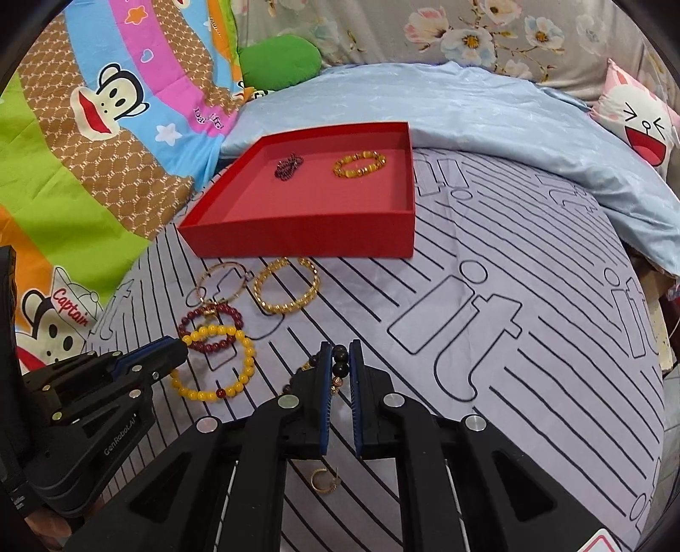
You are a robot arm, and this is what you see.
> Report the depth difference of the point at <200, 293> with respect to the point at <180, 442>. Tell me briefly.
19.4 cm behind.
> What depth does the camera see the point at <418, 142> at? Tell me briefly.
Around 34.7 cm.
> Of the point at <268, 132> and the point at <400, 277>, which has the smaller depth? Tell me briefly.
Closer: the point at <400, 277>
